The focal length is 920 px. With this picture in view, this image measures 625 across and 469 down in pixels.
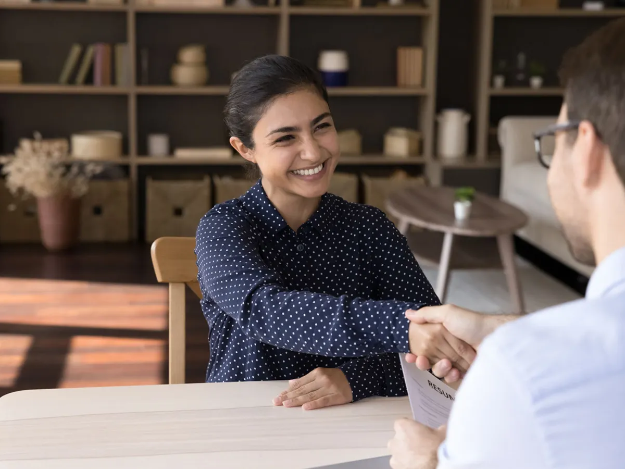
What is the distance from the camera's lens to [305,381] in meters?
1.34

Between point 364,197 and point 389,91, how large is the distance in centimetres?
64

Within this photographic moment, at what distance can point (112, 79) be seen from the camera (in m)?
5.29

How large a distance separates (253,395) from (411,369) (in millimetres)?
235

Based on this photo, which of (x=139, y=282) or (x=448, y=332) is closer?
(x=448, y=332)

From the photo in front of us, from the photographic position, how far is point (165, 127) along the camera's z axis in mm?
5601

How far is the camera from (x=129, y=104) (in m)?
5.19

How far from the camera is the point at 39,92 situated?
5342 millimetres

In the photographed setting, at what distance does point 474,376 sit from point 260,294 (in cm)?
69

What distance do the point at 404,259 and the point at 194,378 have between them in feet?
5.24

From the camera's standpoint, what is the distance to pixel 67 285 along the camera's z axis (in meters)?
4.31

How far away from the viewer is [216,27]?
18.1ft

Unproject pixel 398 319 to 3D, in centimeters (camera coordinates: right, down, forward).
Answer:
(12, 12, 131)

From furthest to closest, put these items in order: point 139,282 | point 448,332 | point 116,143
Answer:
point 116,143 → point 139,282 → point 448,332

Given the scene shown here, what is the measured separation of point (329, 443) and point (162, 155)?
4.36m

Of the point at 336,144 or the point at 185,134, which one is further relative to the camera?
the point at 185,134

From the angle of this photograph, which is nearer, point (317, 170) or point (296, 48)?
point (317, 170)

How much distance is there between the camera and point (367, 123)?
5.77 metres

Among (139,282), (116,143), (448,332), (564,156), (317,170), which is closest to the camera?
(564,156)

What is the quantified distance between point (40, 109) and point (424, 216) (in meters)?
2.69

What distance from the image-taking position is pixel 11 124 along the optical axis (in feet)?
17.9

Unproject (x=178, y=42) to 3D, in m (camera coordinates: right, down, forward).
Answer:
(-0.80, -1.14, 5.49)

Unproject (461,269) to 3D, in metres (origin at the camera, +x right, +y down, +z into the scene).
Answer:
(0.74, 0.17, 4.58)
